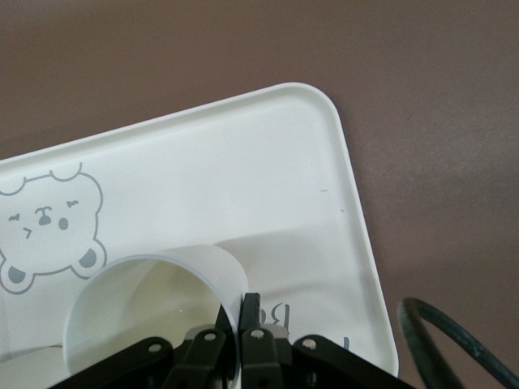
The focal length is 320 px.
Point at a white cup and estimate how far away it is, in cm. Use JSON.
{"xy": [168, 292], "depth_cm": 20.0}
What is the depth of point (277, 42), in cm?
23.5
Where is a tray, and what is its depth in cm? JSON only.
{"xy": [246, 174], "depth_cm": 22.8}
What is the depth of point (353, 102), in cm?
22.4
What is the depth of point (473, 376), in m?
0.201
